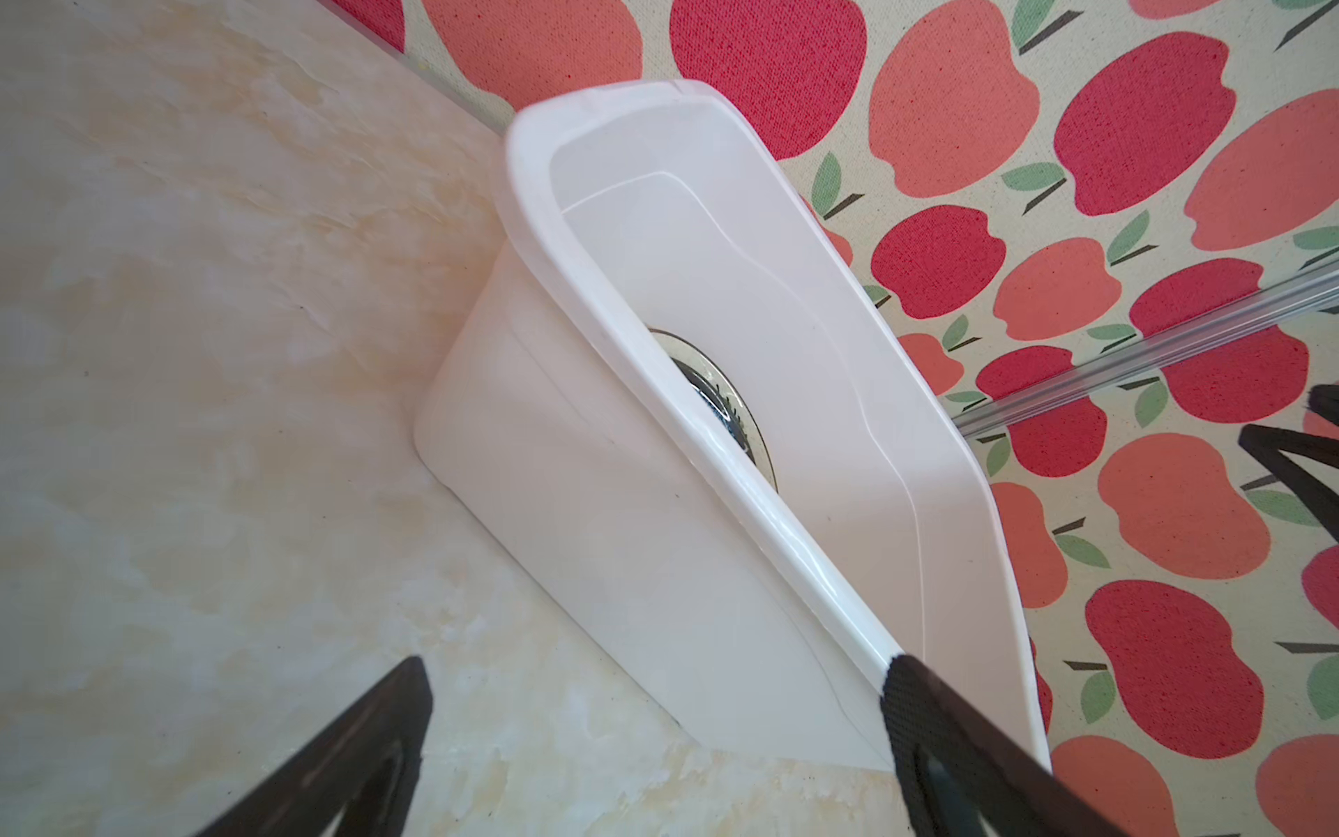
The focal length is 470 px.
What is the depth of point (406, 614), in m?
0.22
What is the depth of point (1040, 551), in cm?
72.0
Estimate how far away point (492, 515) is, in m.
0.25
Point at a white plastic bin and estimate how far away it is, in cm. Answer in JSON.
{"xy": [746, 591], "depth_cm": 18.3}
